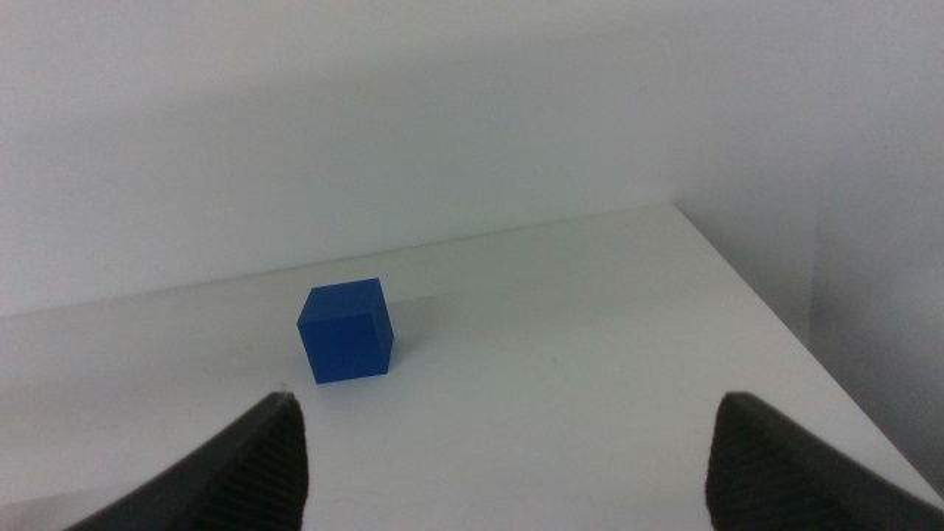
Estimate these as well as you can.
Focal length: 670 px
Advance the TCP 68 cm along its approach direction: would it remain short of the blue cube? no
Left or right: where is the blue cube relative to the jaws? left
